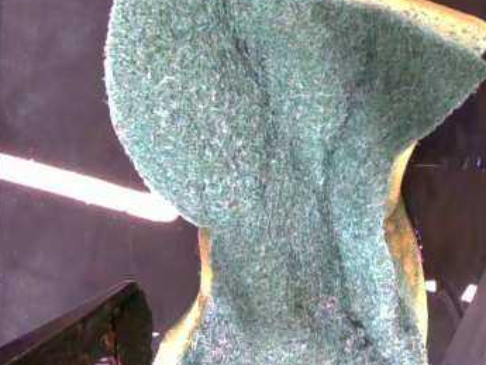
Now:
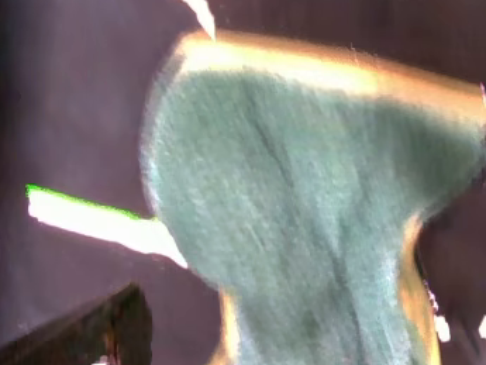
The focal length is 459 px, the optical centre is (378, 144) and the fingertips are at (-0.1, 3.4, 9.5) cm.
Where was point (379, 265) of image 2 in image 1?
[364, 190]
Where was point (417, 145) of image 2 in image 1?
[410, 55]
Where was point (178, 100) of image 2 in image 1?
out of view
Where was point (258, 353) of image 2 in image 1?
[235, 288]
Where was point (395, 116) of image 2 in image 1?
[385, 19]
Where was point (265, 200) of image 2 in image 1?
[238, 114]
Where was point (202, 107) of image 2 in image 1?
[162, 0]
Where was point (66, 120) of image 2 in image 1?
[21, 42]
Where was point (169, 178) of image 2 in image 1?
[127, 84]
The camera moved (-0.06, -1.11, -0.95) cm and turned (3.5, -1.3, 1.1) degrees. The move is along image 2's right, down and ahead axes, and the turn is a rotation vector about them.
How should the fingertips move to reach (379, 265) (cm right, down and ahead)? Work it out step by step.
Same point in image 1: (364, 190)
Lens distortion: small
Without the rotation = (364, 190) rotated by (-3.5, 1.3, -1.1) degrees = (376, 219)
Disparity in y = 219 - 265 = -46 px
Pixels from centre = 219 - 144 = 75 px
Depth = (focal length × move down - pixels from centre × move ahead) / disparity = (459 × (-1.11) - 75 × (-0.95)) / (-46) = (-509.49 - (-71.25)) / (-46) = -438.24 / (-46) = 9.5 cm
Right of the camera = (x - centre x) × depth / focal length = (379 - 378) × 9.5 / 459 = 0.0 cm
Down from the camera = (y - centre y) × depth / focal length = (265 - 144) × 9.5 / 459 = 2.5 cm
From the fingertips = (right, down, depth) - fingertips = (0.0, 2.5, 9.5) - (-0.1, 3.4, 9.5) = (0.1, -0.9, 0.0) cm
Is that point where the fingertips would close? yes
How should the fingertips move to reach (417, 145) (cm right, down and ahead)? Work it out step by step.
Same point in image 1: (410, 55)
Lens distortion: small
Without the rotation = (410, 55) rotated by (-3.5, 1.3, -1.1) degrees = (419, 83)
Disparity in y = 83 - 145 = -62 px
Pixels from centre = 83 - 144 = -61 px
Depth = (focal length × move down - pixels from centre × move ahead) / disparity = (459 × (-1.11) - (-61) × (-0.95)) / (-62) = (-509.49 - 57.95) / (-62) = -567.44 / (-62) = 9.2 cm
Right of the camera = (x - centre x) × depth / focal length = (417 - 378) × 9.2 / 459 = 0.8 cm
Down from the camera = (y - centre y) × depth / focal length = (145 - 144) × 9.2 / 459 = 0.0 cm
From the fingertips = (right, down, depth) - fingertips = (0.8, 0.0, 9.2) - (-0.1, 3.4, 9.5) = (0.9, -3.4, -0.3) cm
Is that point where the fingertips would close? no
